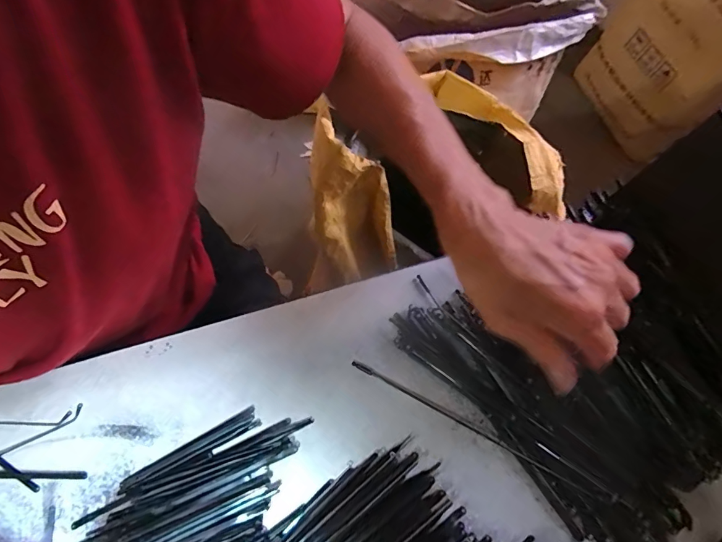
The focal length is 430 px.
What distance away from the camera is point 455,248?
27.4 centimetres

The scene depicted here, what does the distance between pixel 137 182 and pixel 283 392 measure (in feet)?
0.593

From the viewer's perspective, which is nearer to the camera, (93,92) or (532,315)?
(93,92)

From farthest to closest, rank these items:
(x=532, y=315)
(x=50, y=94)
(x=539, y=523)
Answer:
1. (x=539, y=523)
2. (x=532, y=315)
3. (x=50, y=94)

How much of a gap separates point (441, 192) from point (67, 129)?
207 millimetres

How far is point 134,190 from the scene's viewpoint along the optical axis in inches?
8.62

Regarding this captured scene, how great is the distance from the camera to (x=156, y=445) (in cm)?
29.3

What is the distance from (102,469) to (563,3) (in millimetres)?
895

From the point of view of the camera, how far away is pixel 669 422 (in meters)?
0.316

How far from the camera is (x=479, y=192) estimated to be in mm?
273

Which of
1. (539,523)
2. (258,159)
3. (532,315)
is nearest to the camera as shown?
(532,315)

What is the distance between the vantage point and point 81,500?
0.900 ft

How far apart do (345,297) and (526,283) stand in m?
0.144

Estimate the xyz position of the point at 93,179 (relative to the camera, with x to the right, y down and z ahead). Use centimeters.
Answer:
(-13.3, -4.5, 19.8)

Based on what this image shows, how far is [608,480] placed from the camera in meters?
0.306

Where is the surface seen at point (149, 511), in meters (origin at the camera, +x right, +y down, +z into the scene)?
(-0.140, 0.159, 0.269)

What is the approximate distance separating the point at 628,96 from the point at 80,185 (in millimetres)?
1445

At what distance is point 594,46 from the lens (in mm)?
1305

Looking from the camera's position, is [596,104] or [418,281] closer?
[418,281]

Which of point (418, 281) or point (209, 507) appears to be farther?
point (418, 281)

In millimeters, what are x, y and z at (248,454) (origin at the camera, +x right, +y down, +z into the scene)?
(-79, 129, 293)

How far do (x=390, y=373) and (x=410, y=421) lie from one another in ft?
0.120

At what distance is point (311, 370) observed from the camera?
12.77 inches
